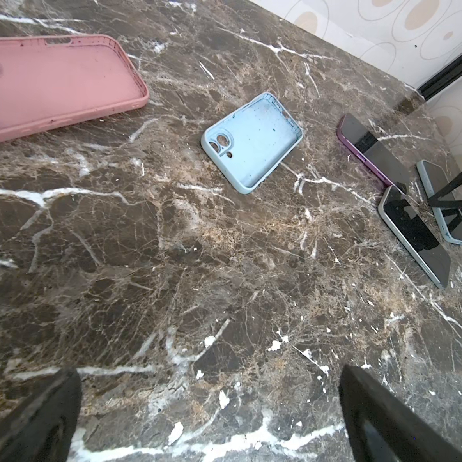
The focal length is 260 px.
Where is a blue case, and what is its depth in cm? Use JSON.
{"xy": [254, 139], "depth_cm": 30.6}
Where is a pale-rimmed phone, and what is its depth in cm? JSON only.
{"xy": [455, 231], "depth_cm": 43.8}
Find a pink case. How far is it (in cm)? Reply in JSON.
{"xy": [34, 85], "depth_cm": 20.9}
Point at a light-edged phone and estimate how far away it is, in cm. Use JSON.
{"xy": [415, 235], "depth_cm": 37.9}
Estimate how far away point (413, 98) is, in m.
0.61
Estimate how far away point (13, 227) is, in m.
0.17
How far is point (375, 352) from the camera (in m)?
0.28
